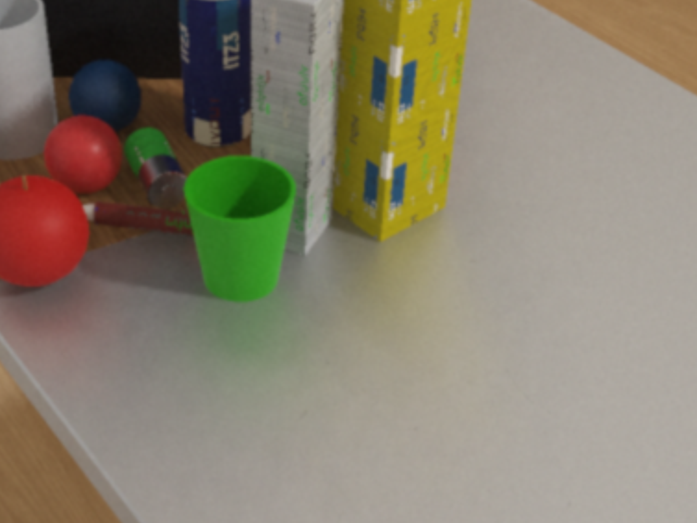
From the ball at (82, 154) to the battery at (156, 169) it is 5 cm.
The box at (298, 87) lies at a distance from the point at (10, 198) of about 20 cm.
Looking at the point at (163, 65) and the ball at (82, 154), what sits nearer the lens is the ball at (82, 154).
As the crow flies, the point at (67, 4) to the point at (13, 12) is 7 cm.
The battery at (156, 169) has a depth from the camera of 89 cm.
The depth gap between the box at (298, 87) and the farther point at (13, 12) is 15 cm.
